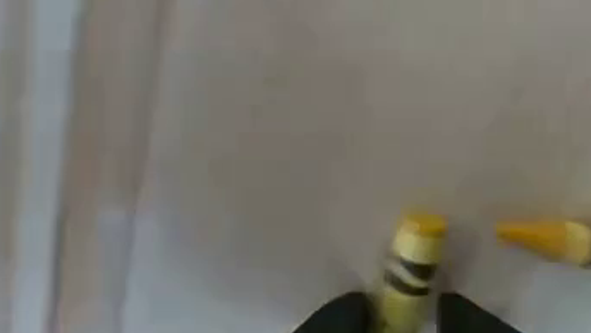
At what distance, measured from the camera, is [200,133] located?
9.2cm

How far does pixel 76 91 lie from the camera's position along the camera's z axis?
0.290ft

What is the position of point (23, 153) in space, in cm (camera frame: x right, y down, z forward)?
(-4.2, -0.2, 9.1)

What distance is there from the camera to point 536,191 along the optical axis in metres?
0.099

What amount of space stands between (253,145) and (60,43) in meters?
0.031

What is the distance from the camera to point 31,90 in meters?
0.088

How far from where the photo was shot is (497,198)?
9.9 cm

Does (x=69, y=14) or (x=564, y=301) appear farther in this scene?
(x=564, y=301)

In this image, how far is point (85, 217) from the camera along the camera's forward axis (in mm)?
95

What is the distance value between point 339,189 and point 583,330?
0.209ft

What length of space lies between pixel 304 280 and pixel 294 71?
3.8 cm

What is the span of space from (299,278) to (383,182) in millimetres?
24

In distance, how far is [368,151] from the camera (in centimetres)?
9.5

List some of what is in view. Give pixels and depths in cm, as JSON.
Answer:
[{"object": "yellow crayon", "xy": [397, 289], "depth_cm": 9.9}]

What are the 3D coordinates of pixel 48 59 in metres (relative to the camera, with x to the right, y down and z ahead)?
(-0.036, -0.015, 0.087)

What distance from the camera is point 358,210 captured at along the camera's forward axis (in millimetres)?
98
